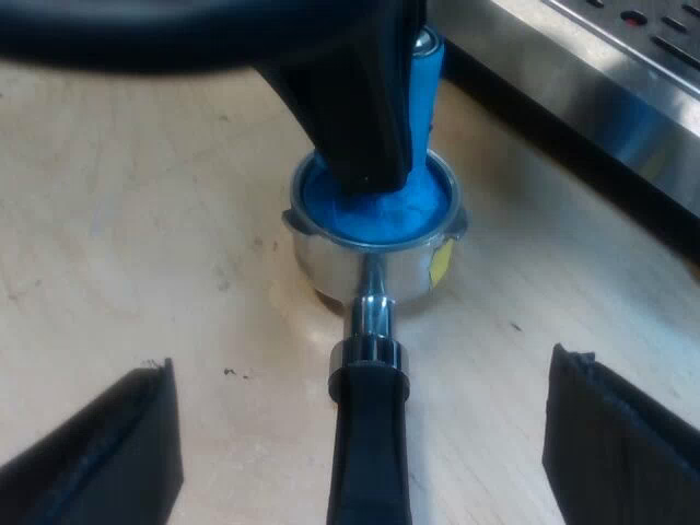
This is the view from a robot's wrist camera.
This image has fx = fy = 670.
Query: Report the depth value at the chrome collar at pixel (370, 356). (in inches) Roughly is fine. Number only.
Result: 8
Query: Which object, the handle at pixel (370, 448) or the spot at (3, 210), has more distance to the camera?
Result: spot at (3, 210)
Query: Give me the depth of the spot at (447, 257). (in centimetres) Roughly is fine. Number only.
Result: 24
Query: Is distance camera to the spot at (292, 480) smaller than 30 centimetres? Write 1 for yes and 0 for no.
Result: 1
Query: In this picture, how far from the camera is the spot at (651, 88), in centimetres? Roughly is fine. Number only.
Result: 25
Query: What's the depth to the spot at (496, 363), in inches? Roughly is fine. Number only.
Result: 9
